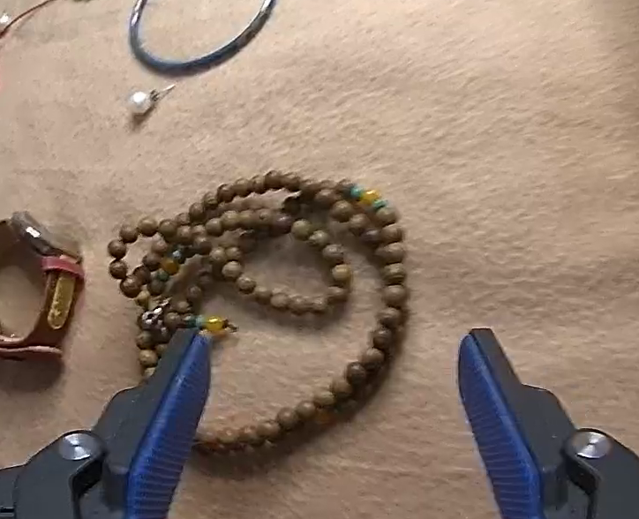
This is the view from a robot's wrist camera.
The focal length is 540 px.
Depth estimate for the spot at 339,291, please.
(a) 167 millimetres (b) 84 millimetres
(a)

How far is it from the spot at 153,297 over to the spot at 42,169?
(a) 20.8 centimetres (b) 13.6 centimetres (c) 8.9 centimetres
(c)

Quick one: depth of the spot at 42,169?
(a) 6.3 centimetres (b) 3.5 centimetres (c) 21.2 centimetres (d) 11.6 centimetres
(c)

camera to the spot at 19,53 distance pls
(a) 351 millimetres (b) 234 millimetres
(b)

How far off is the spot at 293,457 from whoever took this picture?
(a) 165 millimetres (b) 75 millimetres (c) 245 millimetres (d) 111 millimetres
(a)

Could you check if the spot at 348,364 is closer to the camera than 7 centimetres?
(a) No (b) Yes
(a)

